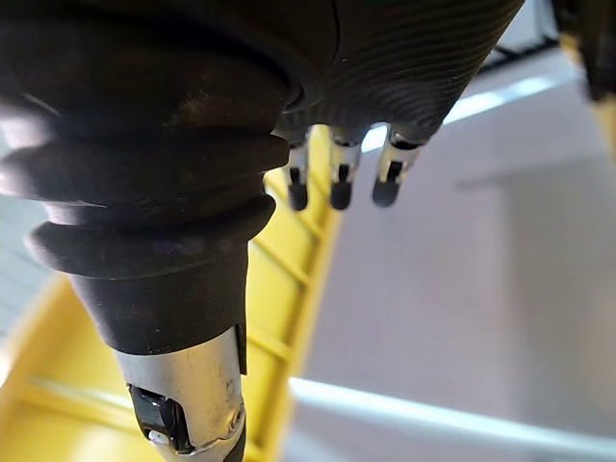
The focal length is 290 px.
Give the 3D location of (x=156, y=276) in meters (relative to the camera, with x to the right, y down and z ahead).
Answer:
(-0.033, 0.008, 0.067)

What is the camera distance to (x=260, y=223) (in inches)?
2.99

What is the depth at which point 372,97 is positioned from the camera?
8.8 centimetres

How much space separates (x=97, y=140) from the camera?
4.7cm

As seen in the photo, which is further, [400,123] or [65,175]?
[400,123]

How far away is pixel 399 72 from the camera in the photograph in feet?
0.259

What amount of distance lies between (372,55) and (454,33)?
0.020 m

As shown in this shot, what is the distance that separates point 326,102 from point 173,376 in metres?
0.092

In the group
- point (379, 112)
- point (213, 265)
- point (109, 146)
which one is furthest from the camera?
point (379, 112)

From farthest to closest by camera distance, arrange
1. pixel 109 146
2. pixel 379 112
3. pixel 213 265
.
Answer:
pixel 379 112 > pixel 213 265 > pixel 109 146

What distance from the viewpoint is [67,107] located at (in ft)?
0.144

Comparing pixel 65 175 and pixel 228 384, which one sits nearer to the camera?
pixel 65 175

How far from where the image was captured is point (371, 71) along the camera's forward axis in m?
0.078

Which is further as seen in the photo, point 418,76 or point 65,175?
point 418,76

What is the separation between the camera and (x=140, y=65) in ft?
0.147

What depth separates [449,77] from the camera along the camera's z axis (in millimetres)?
82

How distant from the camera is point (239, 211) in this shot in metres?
0.068

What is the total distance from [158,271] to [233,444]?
0.073 meters

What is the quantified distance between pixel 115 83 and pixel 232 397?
0.299ft

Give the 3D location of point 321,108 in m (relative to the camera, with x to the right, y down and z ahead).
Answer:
(0.007, -0.043, 0.093)

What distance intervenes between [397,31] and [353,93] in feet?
0.067

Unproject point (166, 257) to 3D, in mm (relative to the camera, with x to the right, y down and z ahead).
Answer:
(-27, 3, 60)
